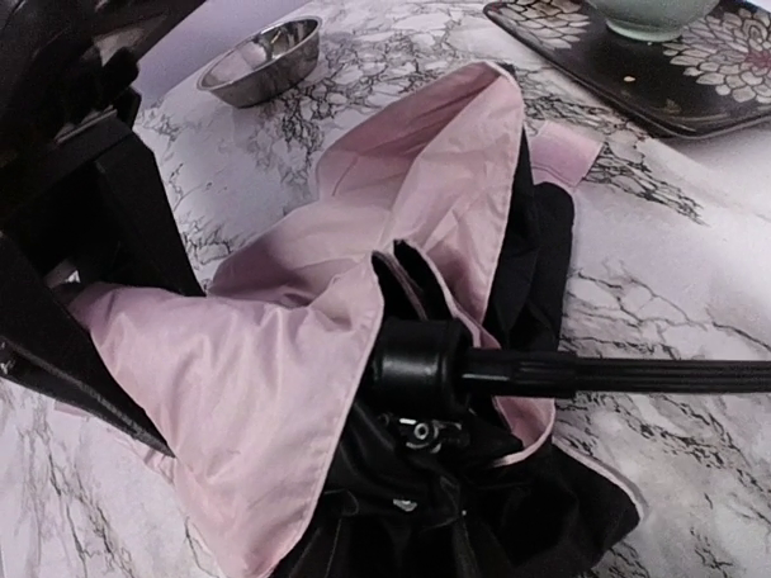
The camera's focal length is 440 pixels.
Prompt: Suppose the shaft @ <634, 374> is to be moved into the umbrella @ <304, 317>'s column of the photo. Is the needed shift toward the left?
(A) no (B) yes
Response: B

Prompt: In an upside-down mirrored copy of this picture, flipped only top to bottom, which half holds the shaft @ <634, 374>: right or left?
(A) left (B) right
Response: B

